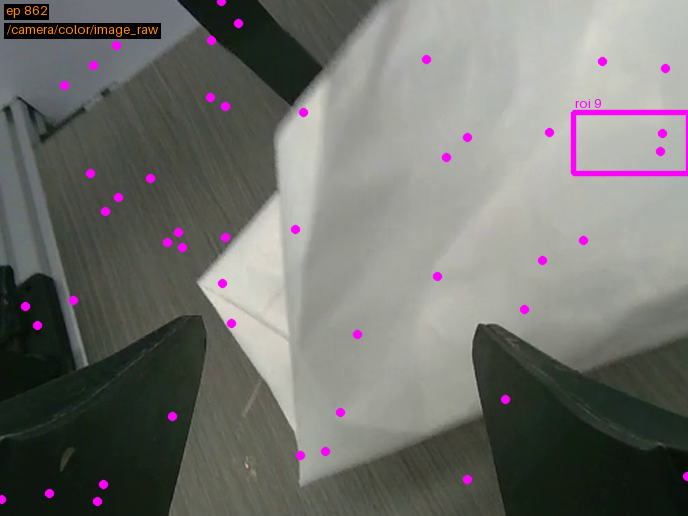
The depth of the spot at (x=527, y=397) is 10.6cm.
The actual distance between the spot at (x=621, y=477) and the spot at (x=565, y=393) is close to 2.3cm.
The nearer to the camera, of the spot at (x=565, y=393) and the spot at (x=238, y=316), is the spot at (x=565, y=393).
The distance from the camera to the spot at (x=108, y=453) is 9.1cm.
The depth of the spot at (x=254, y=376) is 31.9cm.
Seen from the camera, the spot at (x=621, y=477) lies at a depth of 7.0cm.
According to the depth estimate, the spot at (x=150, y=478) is 11.0cm from the camera.
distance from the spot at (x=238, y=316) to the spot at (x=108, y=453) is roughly 20.3cm
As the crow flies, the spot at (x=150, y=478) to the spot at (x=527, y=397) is 7.9cm.
